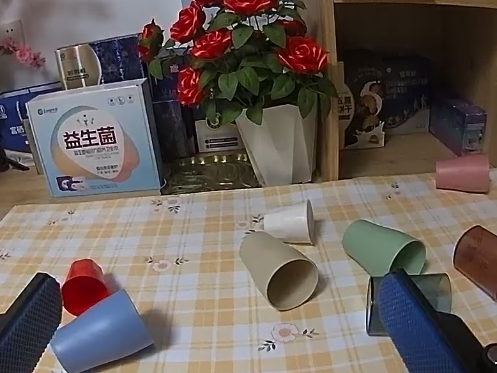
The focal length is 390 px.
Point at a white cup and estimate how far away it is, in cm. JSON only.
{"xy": [289, 222], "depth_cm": 54.9}
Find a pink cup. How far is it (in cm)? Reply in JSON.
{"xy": [464, 172], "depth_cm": 61.9}
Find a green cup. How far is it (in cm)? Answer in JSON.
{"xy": [382, 246], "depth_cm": 44.5}
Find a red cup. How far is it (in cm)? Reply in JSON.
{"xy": [85, 284], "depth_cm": 46.8}
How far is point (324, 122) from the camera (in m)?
0.714
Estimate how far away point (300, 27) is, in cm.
72.0
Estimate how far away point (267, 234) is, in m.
0.522
